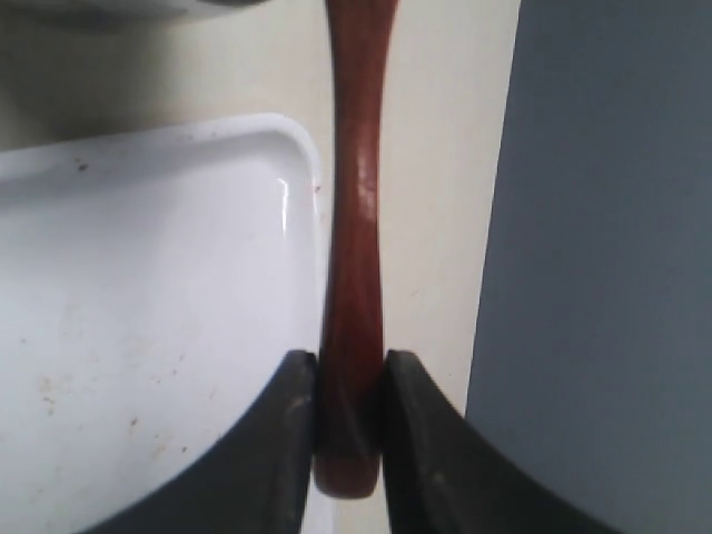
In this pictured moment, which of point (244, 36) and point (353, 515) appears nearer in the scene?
point (244, 36)

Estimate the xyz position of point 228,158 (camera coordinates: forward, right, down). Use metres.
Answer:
(0.204, -0.047, -0.032)

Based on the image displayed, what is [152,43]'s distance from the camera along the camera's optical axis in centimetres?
17.5

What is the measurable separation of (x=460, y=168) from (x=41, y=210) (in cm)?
26.2

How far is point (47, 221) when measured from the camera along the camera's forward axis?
159mm

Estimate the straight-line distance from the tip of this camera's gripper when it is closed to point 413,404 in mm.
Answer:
31

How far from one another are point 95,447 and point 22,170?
0.096 metres

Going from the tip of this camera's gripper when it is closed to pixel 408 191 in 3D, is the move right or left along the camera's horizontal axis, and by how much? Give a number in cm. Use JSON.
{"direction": "right", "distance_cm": 3.2}

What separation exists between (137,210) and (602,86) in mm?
306

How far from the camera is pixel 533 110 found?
38.8 cm

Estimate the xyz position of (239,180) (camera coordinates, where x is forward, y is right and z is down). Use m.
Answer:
(0.212, -0.044, -0.025)

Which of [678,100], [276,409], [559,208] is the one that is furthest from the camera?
[559,208]

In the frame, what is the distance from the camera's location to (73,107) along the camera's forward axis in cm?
16.0

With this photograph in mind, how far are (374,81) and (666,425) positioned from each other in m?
0.361

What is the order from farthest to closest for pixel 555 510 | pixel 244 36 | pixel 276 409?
pixel 244 36 > pixel 276 409 > pixel 555 510

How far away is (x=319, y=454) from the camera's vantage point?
0.107m

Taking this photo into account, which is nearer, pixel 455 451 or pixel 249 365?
pixel 455 451

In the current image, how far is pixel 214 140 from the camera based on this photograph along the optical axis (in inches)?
7.50

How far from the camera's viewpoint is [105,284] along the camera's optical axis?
0.579ft

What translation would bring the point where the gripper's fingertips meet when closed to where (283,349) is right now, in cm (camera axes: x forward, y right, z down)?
(13.1, -3.2, 1.6)

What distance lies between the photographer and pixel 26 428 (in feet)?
0.544

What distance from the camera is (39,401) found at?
0.167 meters

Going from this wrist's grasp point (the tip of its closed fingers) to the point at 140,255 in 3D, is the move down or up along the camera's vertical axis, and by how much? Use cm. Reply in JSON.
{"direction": "up", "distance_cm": 2.8}

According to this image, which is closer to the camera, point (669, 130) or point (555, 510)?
point (555, 510)

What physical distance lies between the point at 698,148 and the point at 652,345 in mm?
127

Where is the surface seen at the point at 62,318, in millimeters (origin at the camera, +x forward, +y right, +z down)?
(168, -89, 23)

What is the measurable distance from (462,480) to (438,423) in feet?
0.050
